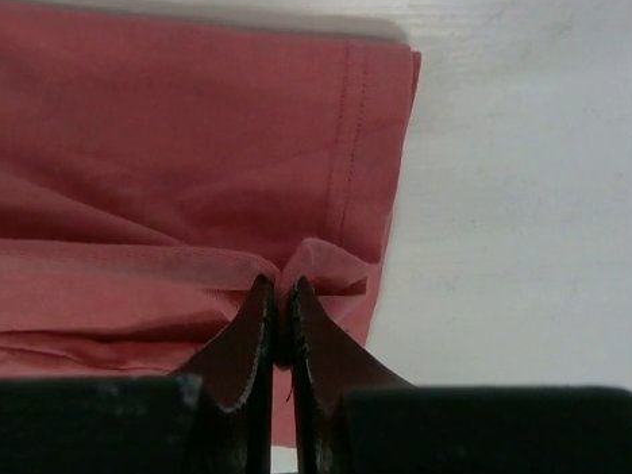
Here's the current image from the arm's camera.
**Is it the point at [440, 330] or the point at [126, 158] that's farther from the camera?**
the point at [440, 330]

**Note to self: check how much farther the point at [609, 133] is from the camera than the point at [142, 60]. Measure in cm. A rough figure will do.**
4 centimetres

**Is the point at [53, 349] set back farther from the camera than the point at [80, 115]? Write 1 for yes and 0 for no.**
1

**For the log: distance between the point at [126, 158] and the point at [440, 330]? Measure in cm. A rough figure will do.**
18 centimetres

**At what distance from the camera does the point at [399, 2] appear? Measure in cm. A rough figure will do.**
18 centimetres

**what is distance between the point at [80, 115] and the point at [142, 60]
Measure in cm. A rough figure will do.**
3 centimetres

